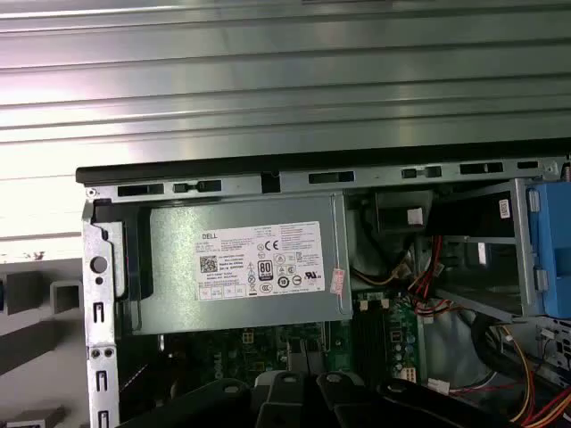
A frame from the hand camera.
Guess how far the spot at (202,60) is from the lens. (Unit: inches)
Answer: around 15.0 in
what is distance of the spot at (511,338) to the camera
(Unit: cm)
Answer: around 31.0 cm
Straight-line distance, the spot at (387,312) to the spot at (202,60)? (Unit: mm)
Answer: around 330 mm
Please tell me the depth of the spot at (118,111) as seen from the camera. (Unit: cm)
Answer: around 37.6 cm
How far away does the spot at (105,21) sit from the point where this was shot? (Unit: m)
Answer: around 0.379 m
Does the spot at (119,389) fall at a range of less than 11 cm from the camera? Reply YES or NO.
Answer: NO
